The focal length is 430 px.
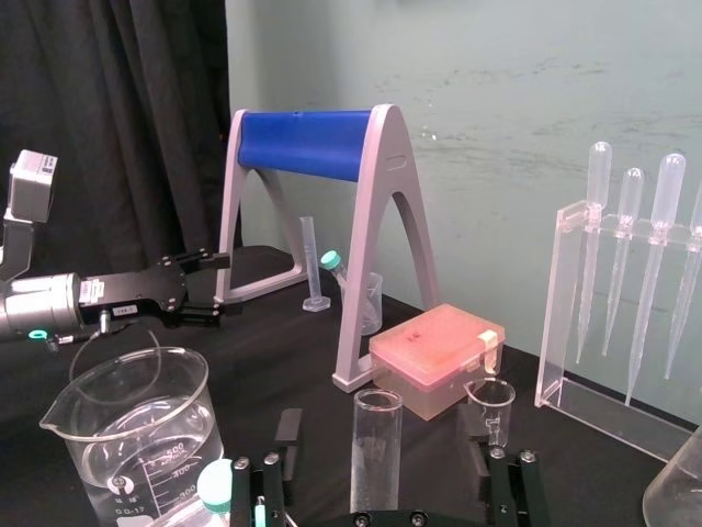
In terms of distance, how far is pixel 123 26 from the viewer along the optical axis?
2.923 feet

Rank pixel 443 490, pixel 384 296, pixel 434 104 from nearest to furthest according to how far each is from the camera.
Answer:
pixel 443 490, pixel 384 296, pixel 434 104

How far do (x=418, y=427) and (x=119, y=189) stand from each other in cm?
101.7

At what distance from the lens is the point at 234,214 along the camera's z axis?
0.619 meters

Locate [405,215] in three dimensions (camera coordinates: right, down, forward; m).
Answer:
(0.053, -0.058, 0.456)

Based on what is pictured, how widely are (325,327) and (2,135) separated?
97.3cm

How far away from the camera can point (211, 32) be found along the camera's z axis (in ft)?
3.507

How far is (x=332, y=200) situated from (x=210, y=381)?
760 millimetres

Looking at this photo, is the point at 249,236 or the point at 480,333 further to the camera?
the point at 249,236

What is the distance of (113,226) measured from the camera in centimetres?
112.1

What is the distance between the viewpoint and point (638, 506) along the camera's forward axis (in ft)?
1.003

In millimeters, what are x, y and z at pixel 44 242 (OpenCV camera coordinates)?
(-804, -73, 1107)

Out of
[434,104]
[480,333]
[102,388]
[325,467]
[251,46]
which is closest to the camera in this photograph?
[102,388]

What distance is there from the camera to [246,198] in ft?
4.896

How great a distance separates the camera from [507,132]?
0.709 m

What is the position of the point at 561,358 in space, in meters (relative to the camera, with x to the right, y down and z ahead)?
(0.197, 0.084, 0.412)

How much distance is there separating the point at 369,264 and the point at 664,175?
24.4 cm

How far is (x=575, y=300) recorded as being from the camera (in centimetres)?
40.8

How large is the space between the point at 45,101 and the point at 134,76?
271 mm

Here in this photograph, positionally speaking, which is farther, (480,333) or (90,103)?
(90,103)

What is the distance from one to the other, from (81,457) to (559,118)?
27.24 inches

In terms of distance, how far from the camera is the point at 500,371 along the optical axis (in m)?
0.461

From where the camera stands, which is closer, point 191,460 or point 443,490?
point 191,460
